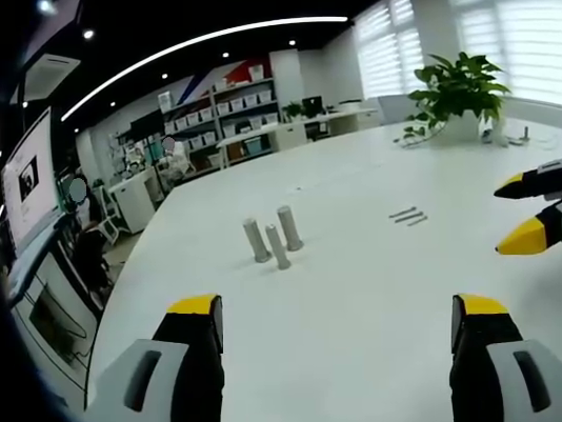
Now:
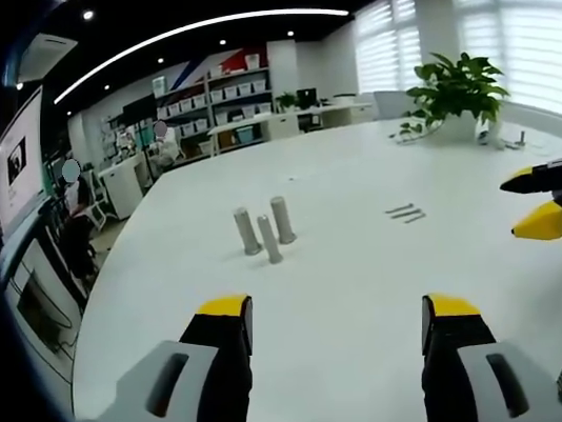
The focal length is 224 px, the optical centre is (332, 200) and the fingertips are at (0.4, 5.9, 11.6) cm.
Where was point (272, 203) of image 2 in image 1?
[278, 213]
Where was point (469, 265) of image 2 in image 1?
[472, 266]
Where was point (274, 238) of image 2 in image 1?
[282, 245]
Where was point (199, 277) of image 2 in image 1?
[212, 284]
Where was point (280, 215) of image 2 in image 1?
[287, 223]
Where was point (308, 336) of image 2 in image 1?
[315, 337]
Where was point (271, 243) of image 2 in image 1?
[279, 251]
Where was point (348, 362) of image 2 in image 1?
[355, 362]
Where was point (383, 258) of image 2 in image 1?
[387, 261]
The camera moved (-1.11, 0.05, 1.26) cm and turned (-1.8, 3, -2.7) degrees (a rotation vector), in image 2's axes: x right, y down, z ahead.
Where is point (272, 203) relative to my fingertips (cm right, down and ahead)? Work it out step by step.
Same point in image 1: (278, 213)
Lens distortion: small
With the camera's turn undone = (278, 213) rotated by (1.8, -3, 2.7) degrees = (265, 203)
Shift in x = 265 - 272 = -7 px, too small to triangulate
Depth: about 28.0 cm
Right of the camera: about -7.7 cm
Down from the camera: about 0.4 cm
From the fingertips = (right, down, depth) - fingertips = (-7.7, 0.4, 28.0) - (0.4, 5.9, 11.6) = (-8.1, -5.5, 16.4) cm
Between the fingers? no
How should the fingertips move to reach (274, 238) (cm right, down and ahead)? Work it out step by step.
Same point in image 1: (282, 245)
Lens distortion: small
With the camera's turn undone = (282, 245) rotated by (1.8, -3, 2.7) degrees = (268, 236)
Shift in x = 268 - 274 = -6 px, too small to triangulate
Depth: about 26.4 cm
Right of the camera: about -7.0 cm
Down from the camera: about 4.6 cm
From the fingertips = (right, down, depth) - fingertips = (-7.0, 4.6, 26.4) - (0.4, 5.9, 11.6) = (-7.4, -1.3, 14.8) cm
Between the fingers? no
